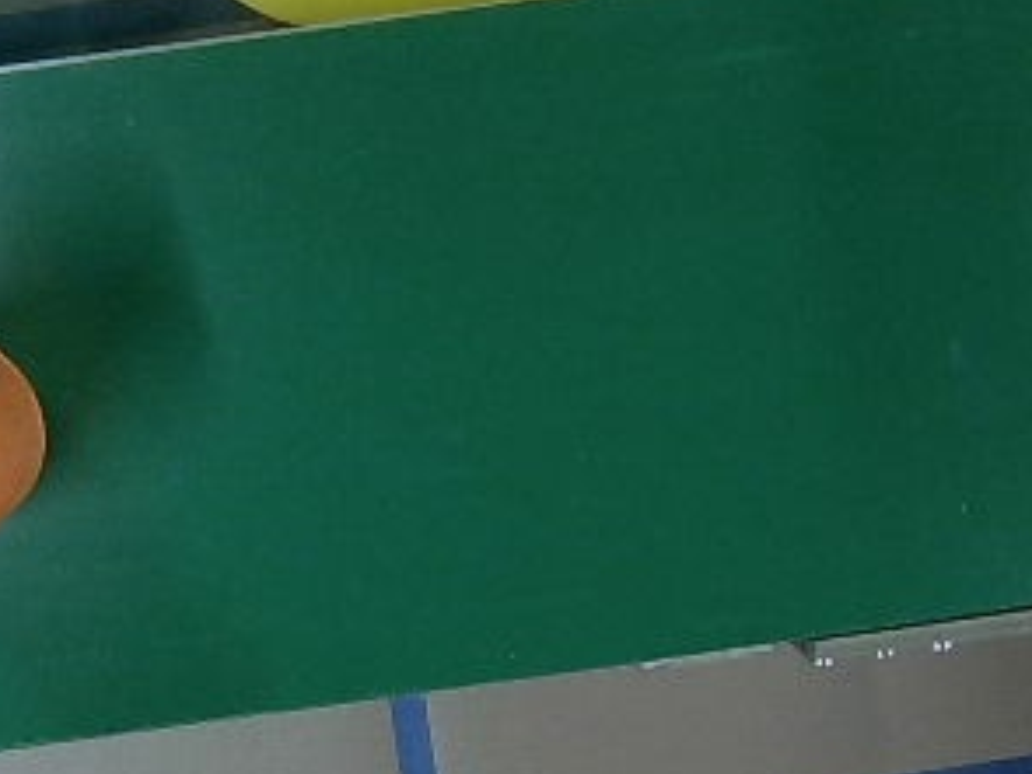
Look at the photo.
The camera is 432 mm above the tabletop.
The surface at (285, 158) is 69 mm above the tabletop.
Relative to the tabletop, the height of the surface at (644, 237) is 69 mm.
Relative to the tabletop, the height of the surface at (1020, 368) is 71 mm.
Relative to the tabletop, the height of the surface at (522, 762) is 0 mm.
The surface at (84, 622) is 72 mm above the tabletop.
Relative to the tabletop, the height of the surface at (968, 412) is 71 mm.
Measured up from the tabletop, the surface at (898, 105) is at 69 mm.
